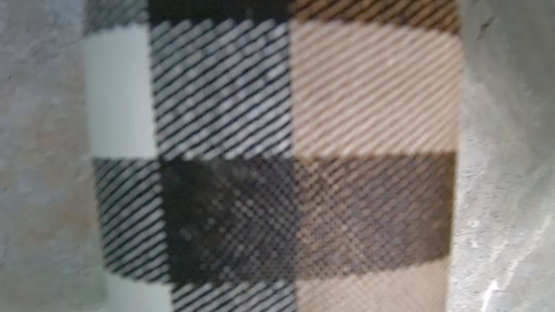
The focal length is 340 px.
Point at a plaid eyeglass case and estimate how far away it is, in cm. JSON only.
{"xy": [273, 45], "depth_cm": 4.8}
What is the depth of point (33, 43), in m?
0.150
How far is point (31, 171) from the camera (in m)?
0.155
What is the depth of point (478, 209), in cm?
21.9
